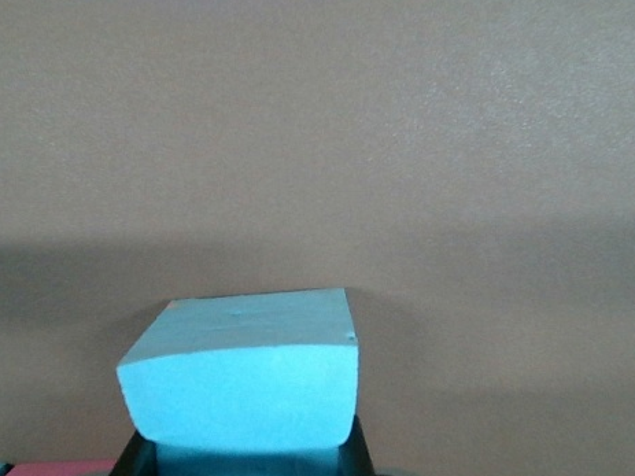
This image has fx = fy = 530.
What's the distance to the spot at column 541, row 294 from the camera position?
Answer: 19.9 centimetres
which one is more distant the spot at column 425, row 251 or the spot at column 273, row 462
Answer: the spot at column 425, row 251
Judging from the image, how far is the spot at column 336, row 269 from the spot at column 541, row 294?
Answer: 7.5 centimetres
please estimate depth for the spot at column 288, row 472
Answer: 13.3 centimetres
